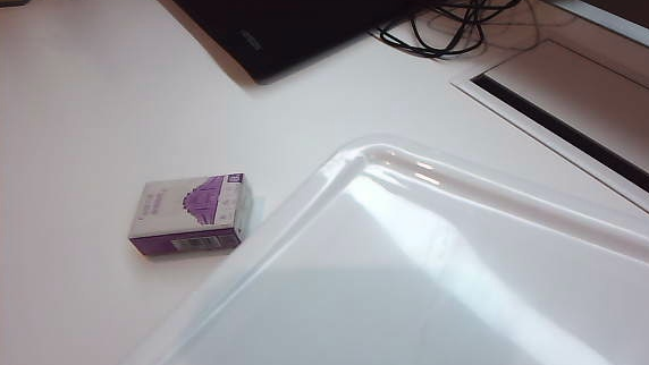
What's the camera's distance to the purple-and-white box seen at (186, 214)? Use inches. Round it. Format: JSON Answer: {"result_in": 14}
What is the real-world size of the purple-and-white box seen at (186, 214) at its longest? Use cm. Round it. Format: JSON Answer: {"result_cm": 8}
